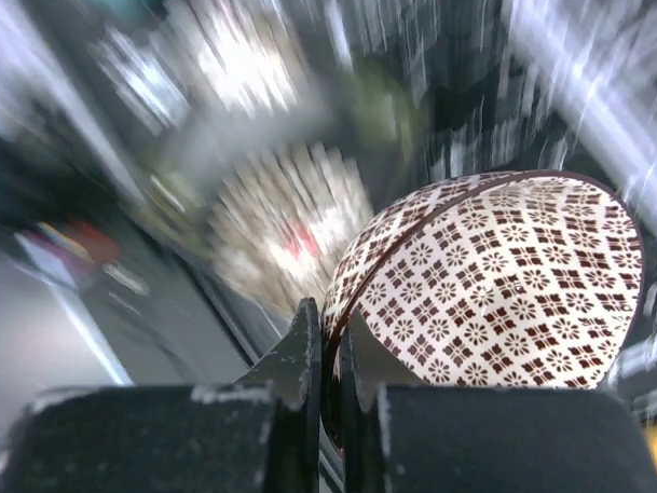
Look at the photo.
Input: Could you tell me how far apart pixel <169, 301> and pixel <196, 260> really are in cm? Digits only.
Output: 5.6
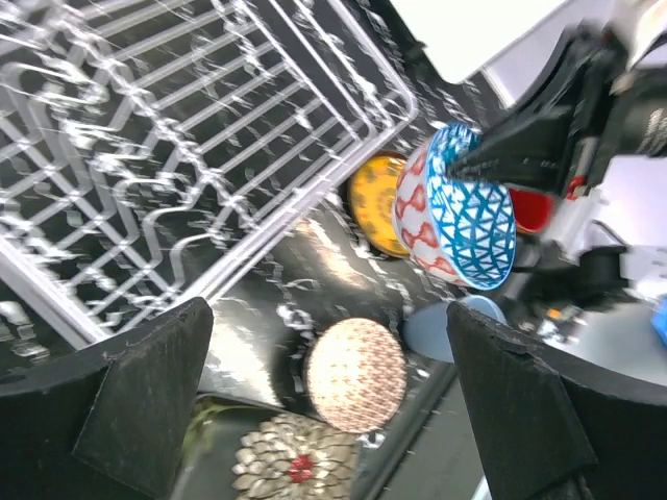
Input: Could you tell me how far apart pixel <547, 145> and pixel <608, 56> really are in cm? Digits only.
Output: 6.4
